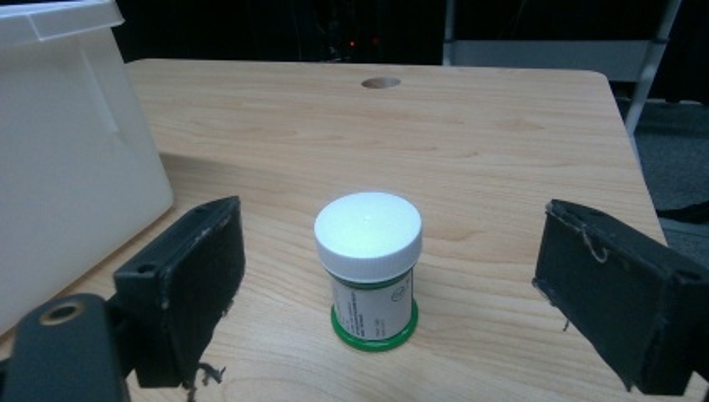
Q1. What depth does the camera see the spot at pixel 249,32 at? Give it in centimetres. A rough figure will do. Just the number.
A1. 175

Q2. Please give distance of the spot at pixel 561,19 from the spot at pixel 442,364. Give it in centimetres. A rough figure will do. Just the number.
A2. 166

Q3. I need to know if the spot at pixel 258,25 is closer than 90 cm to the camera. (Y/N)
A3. N.

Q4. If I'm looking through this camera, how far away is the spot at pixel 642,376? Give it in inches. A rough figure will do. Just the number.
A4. 3

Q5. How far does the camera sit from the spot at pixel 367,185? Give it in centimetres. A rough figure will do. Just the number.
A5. 26

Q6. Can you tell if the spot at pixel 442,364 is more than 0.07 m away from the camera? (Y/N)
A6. Y.

